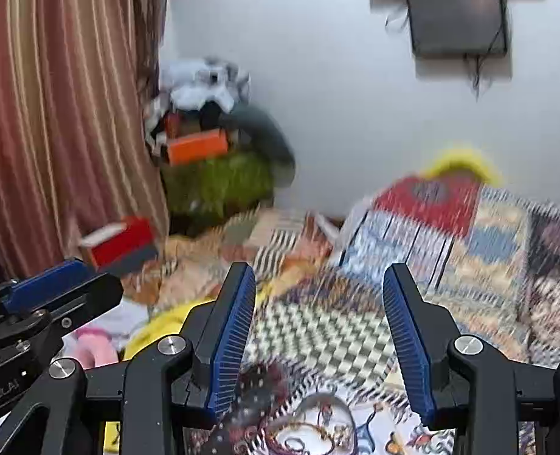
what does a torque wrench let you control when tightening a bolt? how much torque is applied
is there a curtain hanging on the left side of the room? yes, there's a curtain hanging on the left.
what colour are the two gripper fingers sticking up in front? dark blue
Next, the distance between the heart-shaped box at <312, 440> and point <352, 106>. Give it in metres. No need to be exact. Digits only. 1.5
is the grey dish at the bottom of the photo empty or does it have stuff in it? it has small items in it
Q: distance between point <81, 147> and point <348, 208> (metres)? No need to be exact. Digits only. 1.4
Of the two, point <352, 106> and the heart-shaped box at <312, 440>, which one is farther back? point <352, 106>
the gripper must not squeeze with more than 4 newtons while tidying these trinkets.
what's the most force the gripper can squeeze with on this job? 4 newtons
